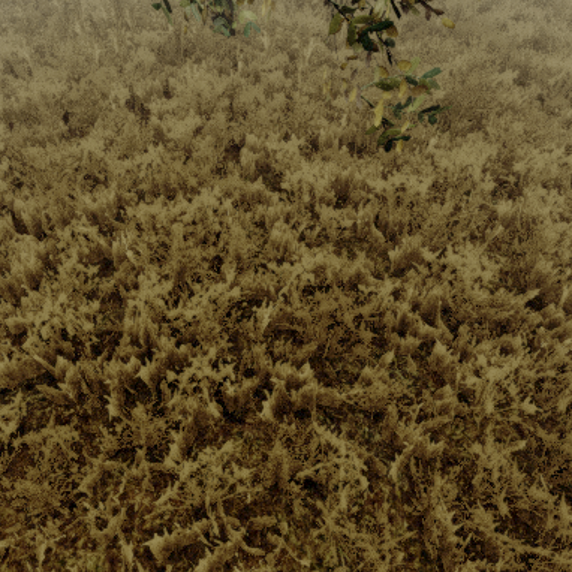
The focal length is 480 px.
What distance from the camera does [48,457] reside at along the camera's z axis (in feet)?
10.8

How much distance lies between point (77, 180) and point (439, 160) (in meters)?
4.32

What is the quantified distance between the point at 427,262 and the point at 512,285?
796 mm

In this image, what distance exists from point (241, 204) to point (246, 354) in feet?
6.80

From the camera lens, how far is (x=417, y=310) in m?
4.18

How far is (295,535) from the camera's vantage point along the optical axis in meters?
3.42

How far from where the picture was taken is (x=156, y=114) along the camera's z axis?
6353 millimetres

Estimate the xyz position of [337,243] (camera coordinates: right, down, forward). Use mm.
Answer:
(512, -480, 5180)

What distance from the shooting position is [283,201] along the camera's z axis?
219 inches

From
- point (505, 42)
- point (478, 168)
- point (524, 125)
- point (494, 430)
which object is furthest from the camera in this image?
point (505, 42)

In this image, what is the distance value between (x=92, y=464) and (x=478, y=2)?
934 centimetres

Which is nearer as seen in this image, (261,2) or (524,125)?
(524,125)

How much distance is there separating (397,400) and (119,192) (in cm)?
355

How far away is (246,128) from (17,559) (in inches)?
198

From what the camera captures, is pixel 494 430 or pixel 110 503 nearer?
pixel 110 503

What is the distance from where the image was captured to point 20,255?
4.44 meters

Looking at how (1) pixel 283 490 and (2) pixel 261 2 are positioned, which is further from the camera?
(2) pixel 261 2

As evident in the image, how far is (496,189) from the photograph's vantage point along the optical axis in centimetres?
589

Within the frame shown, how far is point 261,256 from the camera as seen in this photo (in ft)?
14.9

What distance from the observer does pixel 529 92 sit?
22.7 ft

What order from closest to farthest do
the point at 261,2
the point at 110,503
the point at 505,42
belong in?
1. the point at 110,503
2. the point at 505,42
3. the point at 261,2

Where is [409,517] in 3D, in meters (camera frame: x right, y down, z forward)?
(0.78, 1.50, 3.57)

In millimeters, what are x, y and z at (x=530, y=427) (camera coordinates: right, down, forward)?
(1648, 938, 3777)
